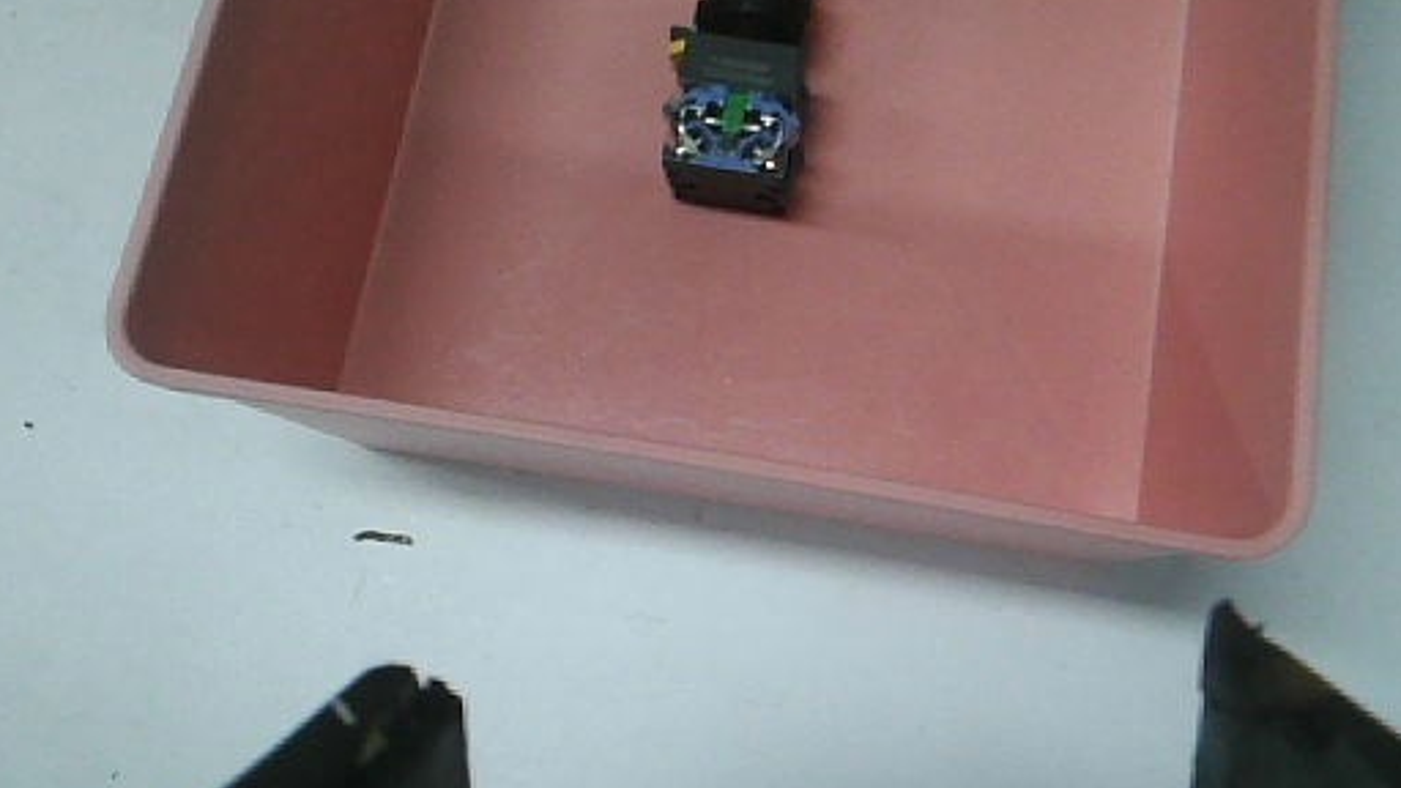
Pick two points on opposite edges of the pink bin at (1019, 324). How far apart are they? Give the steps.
True span ~ 23.4 cm
Opposite edges: (174, 112), (1324, 163)
Span in pixels = sqrt((1324 - 174)**2 + (163 - 112)**2) = 1151 px
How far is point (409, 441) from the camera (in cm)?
31.9
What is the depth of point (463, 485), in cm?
36.1
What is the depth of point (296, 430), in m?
0.365
